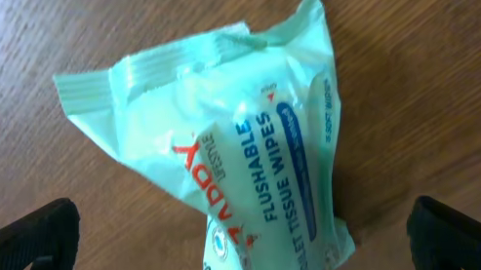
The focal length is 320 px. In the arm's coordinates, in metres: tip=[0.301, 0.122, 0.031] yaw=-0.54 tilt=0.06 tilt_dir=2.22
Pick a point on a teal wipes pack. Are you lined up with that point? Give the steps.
Teal wipes pack: pixel (212, 109)
Spot straight below the gripper: (252, 216)
Error right in the image ~ -0.010 m
Error up in the image ~ 0.035 m
Image right, in the arm's axes = (cos(yaw), sin(yaw)) = (cos(-0.54), sin(-0.54)) = (0.858, -0.514)
Image up, in the arm's axes = (-sin(yaw), cos(yaw)) = (0.514, 0.858)
Move = error right * image right + error up * image up = -0.010 * (0.858, -0.514) + 0.035 * (0.514, 0.858) = (0.009, 0.035) m
Goal = tip + move = (0.301, 0.122) + (0.009, 0.035) = (0.310, 0.157) m
Distance to move = sqrt(0.009**2 + 0.035**2) = 0.036 m
Lined up (within 0.02 m)? 0.036 >= 0.02, so no
